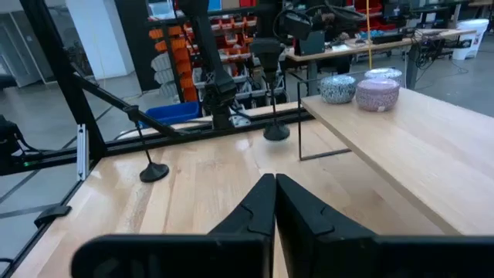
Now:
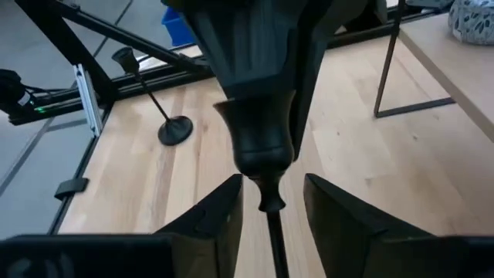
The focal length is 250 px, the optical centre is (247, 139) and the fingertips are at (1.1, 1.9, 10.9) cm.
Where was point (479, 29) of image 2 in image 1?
[330, 95]
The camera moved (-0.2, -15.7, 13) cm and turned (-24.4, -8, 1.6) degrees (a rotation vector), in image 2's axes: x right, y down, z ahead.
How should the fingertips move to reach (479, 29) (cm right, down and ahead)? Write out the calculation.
Same point in image 1: (330, 95)
Lens distortion: small
Without the rotation = (330, 95) rotated by (24.4, 8, -1.6) degrees = (390, -44)
Parallax in x = 390 − 479 = -89 px
Pixels from centre = 390 − 247 = 143 px
Depth = (focal length × move right − pixels from centre × move ahead) ÷ parallax = (250 × (-0.2) − 143 × 13) ÷ (-89) = (-50 − 1859) ÷ (-89) = -1909 ÷ (-89) = 21.4 cm
Right of the camera ≈ 20.0 cm
Down from the camera ≈ -9.5 cm
Offset = (right, down, depth) − fingertips = (20.0, -9.5, 21.4) − (1.1, 1.9, 10.9) = (18.9, -11.4, 10.5) cm
Between the fingers? no
